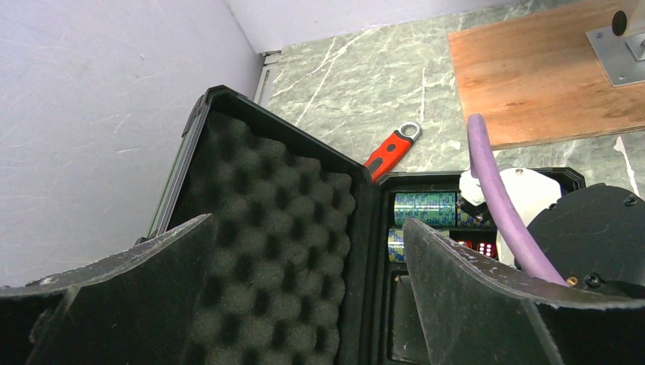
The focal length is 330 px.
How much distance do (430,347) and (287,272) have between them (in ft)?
0.725

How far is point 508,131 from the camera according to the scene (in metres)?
0.421

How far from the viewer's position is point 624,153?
37.5cm

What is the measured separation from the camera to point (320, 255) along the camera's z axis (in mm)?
349

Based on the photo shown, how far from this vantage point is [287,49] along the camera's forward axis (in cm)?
66.7

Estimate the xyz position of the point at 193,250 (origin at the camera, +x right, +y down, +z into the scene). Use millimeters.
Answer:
(-48, 25, 123)

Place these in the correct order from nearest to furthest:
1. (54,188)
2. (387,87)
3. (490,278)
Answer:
(490,278) → (54,188) → (387,87)

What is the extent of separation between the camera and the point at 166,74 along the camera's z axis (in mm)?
473

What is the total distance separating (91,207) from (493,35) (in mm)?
595

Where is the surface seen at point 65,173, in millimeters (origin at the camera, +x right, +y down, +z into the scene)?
(-271, -11, 343)

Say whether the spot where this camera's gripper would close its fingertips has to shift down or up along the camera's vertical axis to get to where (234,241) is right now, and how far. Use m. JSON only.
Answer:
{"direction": "down", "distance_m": 0.033}

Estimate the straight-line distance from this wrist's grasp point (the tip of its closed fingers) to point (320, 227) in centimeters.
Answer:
21.1

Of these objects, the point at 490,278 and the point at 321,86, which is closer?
the point at 490,278

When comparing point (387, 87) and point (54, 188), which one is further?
point (387, 87)

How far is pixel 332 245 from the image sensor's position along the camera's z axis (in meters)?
0.362

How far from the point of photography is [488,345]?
7.3 cm

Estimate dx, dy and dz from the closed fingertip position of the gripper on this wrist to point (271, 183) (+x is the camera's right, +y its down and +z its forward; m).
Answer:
(-0.045, -0.018, 0.181)

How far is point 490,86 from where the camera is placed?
1.501 feet

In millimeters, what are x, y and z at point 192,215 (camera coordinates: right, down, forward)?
(-105, 25, 267)

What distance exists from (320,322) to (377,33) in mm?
509

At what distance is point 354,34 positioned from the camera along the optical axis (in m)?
0.622

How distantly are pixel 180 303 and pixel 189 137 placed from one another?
0.198 m

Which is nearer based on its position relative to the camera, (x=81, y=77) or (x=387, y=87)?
(x=81, y=77)

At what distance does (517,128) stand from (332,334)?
34.0 centimetres

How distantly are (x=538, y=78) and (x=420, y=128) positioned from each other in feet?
0.540

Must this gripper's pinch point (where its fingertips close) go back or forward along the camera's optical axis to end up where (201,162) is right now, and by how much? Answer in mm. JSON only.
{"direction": "forward", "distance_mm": 133}

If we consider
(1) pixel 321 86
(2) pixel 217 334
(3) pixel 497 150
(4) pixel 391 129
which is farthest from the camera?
(1) pixel 321 86
